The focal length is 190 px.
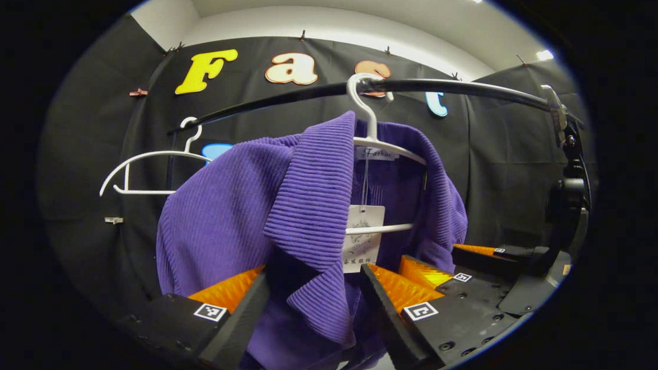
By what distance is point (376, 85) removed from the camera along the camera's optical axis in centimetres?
15.7

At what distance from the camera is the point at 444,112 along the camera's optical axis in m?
0.75

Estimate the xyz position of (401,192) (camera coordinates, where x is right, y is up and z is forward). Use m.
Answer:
(0.072, -0.008, 0.176)

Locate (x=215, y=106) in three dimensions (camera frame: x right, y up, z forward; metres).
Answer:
(-0.488, 0.388, 0.643)

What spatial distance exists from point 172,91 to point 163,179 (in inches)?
21.25

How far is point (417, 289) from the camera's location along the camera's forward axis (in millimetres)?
85

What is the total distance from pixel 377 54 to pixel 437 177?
1035 millimetres

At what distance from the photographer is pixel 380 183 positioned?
6.88 inches

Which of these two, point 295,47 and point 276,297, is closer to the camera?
point 276,297

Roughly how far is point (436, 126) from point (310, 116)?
1.954 feet

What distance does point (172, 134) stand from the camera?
353mm

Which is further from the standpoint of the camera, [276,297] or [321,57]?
[321,57]

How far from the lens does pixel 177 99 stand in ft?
2.00

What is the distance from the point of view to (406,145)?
170 mm

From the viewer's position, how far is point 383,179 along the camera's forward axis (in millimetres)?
174

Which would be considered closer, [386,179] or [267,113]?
[386,179]

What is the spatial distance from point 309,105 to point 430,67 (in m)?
0.79
